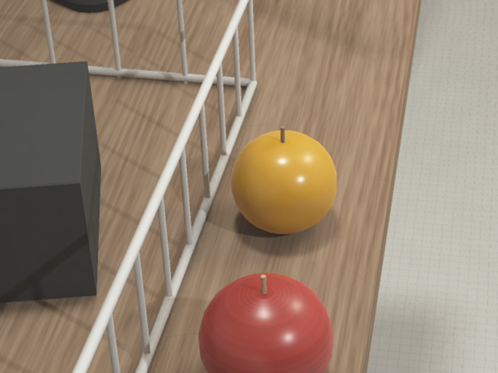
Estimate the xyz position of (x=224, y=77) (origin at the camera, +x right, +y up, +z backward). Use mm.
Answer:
(-17, 76, -856)

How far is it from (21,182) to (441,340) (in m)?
1.070

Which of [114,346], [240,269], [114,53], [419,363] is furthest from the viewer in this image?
[419,363]

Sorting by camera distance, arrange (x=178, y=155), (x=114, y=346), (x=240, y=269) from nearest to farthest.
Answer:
(x=114, y=346) < (x=178, y=155) < (x=240, y=269)

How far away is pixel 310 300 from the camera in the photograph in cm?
59.6

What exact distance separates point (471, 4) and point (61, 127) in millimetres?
1783

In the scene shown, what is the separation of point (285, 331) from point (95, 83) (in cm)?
34.4

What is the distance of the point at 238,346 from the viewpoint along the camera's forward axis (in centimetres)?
58.0

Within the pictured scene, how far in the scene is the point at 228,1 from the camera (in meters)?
0.959

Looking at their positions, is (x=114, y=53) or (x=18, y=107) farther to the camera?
(x=114, y=53)

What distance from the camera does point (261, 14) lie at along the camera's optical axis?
0.940 metres

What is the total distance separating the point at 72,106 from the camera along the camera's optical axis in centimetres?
69.8

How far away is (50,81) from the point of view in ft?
2.365

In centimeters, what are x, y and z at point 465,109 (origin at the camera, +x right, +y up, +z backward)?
(36.1, 12.8, -206.3)

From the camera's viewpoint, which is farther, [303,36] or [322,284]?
[303,36]

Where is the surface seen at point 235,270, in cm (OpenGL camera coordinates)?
(-0.8, -4.7, -70.1)

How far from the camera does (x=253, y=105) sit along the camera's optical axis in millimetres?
838

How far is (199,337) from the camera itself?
1.983ft

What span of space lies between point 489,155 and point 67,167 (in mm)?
1391

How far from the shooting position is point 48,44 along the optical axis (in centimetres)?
86.8

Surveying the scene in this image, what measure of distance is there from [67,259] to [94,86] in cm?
22.4

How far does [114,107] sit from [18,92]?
13.6 centimetres
